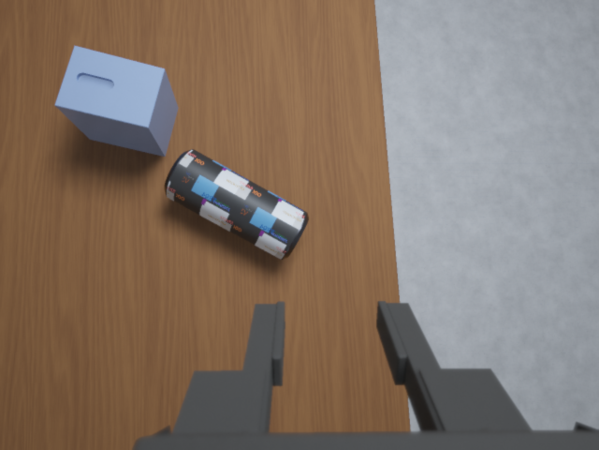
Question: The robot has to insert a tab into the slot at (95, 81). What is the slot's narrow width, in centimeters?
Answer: about 1.0 cm

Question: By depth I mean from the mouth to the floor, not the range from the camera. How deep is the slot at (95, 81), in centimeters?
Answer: about 0.4 cm

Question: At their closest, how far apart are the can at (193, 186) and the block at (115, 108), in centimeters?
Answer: about 2.6 cm

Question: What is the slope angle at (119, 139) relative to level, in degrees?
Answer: about 90°

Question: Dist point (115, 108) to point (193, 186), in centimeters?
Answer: about 8.9 cm

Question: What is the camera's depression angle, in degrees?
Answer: about 78°

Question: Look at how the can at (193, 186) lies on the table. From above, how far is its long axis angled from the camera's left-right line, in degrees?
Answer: about 28°

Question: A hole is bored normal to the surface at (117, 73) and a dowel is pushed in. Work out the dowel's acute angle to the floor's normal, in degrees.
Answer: about 0°

